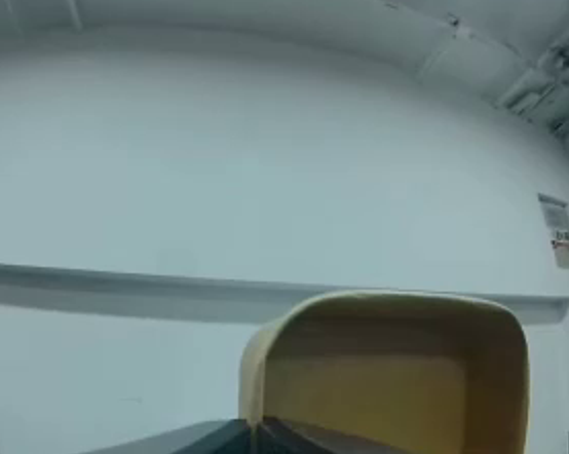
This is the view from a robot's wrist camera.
camera-to-point at [239, 62] minus camera-to-point at [231, 317]? I need it in metres.
0.46 m

Not the pixel distance, the real one: how far is the yellow container @ [403, 383] from the point at [409, 418]? I need it in metres.
0.02 m

Range to the point at [409, 418]? I need it in metres.
0.13 m

Depth-wise, which is further back, the point at [263, 165] or the yellow container @ [403, 383]?
the point at [263, 165]

How far does the camera sit from the point at [518, 66]? I need it in metres.
2.00 m

Give the depth of the point at [249, 329] relative to the camera. I need it in metres.
1.33 m

From the camera, how far is the point at [187, 413]? I need it in metres.
1.10 m

